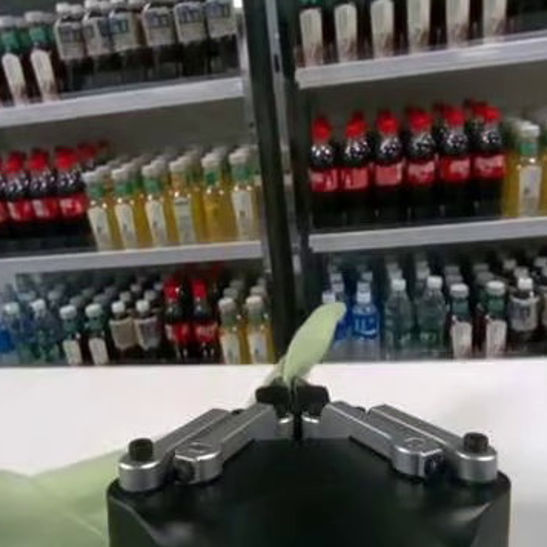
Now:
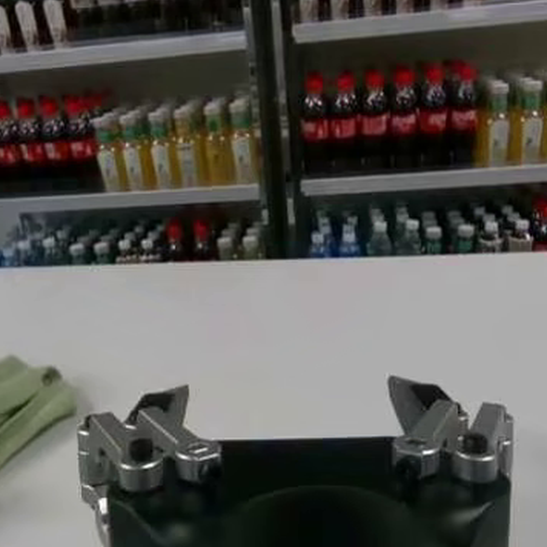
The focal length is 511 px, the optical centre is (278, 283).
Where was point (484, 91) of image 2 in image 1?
[511, 134]
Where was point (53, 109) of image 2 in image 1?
[40, 164]
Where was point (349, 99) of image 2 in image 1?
[360, 146]
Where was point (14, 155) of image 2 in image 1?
[1, 214]
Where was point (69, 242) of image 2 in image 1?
[61, 303]
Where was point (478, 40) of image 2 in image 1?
[500, 79]
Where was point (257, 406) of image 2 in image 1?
out of view
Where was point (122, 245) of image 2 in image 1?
[116, 307]
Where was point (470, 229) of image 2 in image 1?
[501, 286]
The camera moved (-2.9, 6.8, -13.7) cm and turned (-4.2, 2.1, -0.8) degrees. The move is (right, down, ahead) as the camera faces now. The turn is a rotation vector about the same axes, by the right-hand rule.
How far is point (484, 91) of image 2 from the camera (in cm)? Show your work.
In image 1: (511, 134)
Lens distortion: small
Without the rotation = (511, 134) rotated by (4.2, -2.1, 0.8) degrees = (496, 98)
Disparity in x = 496 - 484 = 12 px
Pixels from centre = 496 - 278 = 218 px
Depth = (focal length · move right - pixels from centre · move ahead) / disparity = (511 · (-2.9) - 218 · (-13.7)) / 12 = (-1481.9 - (-2986.6)) / 12 = 1504.7 / 12 = 125.4 cm
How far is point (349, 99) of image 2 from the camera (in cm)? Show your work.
In image 1: (360, 146)
Lens distortion: small
Without the rotation = (360, 146) rotated by (4.2, -2.1, 0.8) degrees = (345, 107)
Disparity in y = 107 - 99 = 8 px, too small to triangulate
Depth ≈ 127.0 cm
